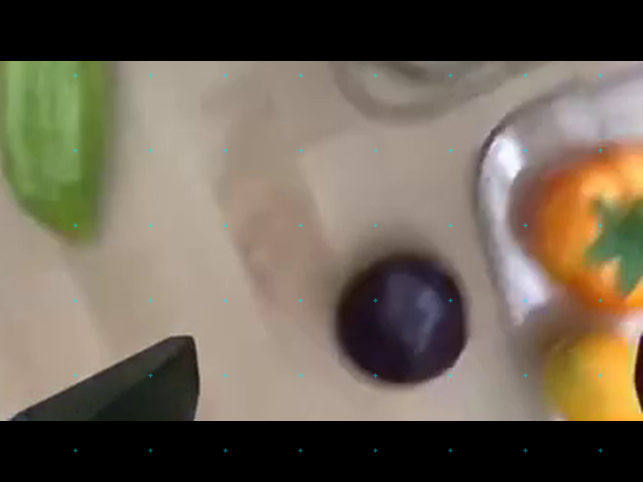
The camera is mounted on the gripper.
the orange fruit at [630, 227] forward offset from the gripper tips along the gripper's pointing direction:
0.15 m
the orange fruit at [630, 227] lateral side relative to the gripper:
right
